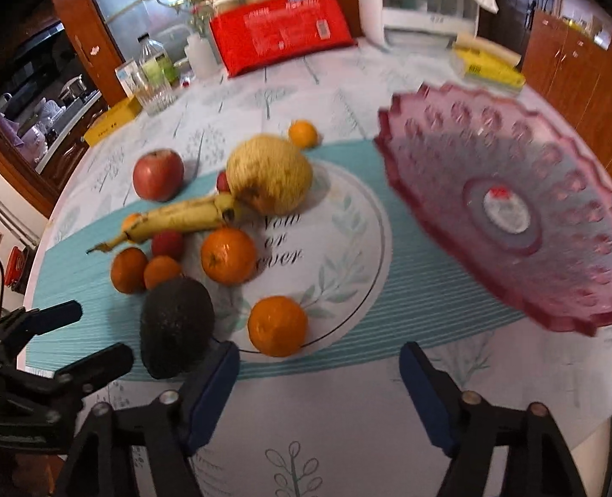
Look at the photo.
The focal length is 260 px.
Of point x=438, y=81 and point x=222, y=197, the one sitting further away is point x=438, y=81.
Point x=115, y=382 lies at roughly 17.8cm from the camera.
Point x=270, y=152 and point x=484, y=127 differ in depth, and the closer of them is point x=270, y=152.
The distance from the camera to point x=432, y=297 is 17.5cm.
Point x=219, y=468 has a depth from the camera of 13.3cm.
